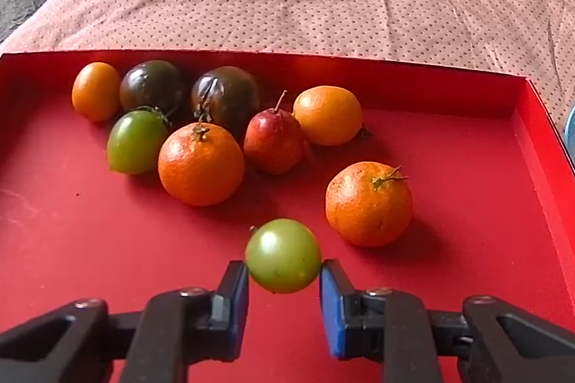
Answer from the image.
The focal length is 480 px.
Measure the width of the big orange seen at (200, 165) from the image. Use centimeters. 4.0 centimeters
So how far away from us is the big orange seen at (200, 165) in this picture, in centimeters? I'd estimate 20.8 centimeters.
